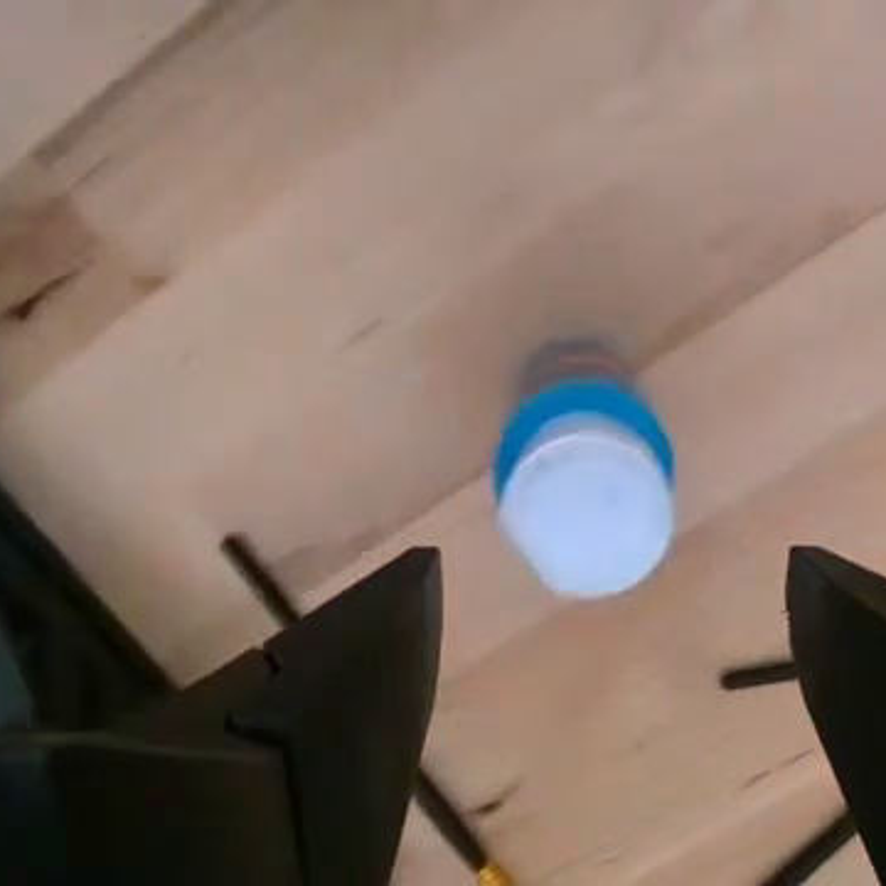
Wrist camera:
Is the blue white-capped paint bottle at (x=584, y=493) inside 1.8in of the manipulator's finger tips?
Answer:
Yes
